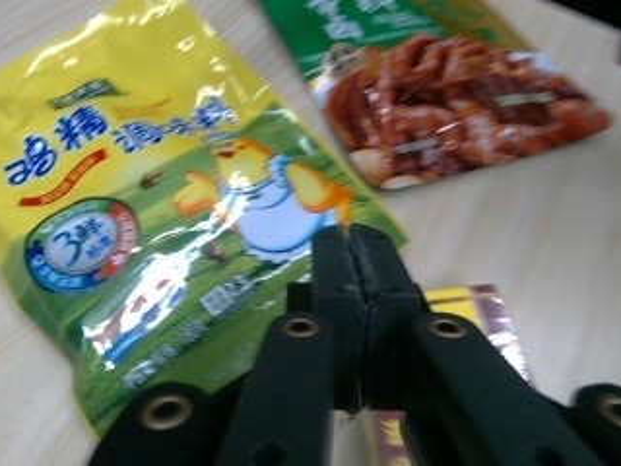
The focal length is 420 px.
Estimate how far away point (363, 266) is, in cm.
8.7
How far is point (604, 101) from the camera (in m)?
0.265
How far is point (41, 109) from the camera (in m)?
0.193
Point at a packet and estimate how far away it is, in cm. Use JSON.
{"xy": [136, 183], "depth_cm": 17.1}
